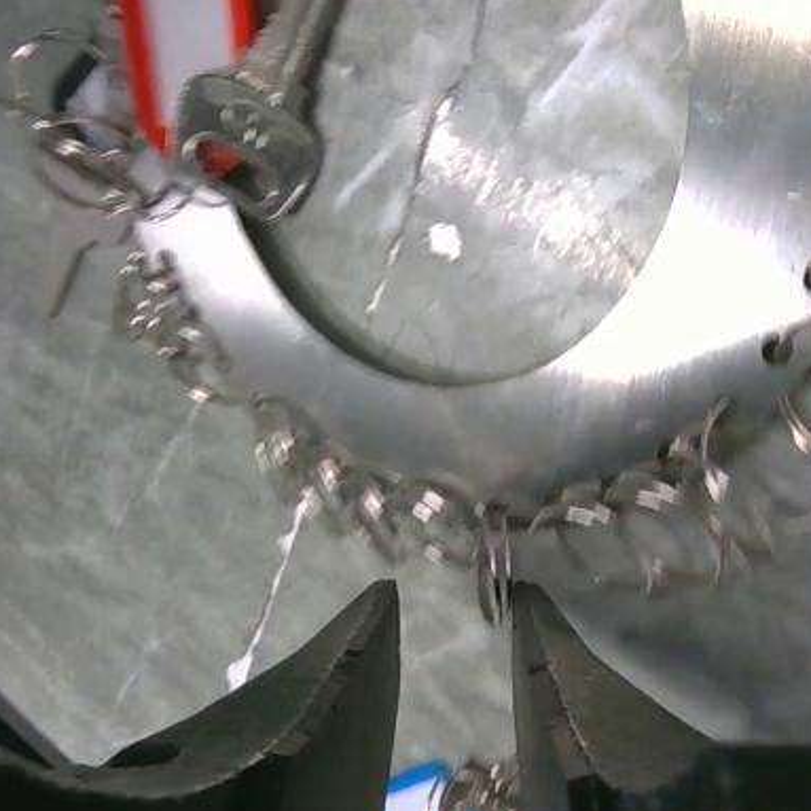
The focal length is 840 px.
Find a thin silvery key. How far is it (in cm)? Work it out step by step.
Position in the image: (242, 111)
Endpoints: (184, 90), (302, 107)
Size in pixels = sqrt((302 - 184)^2 + (107 - 90)^2) = 119 px
True size: about 2.0 cm
Depth = focal length * true size / size in pixels = 840 * 2.0 / 119 = 14.1 cm
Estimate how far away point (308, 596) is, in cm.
19.8
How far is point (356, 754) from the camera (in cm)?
11.0
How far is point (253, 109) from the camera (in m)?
0.14
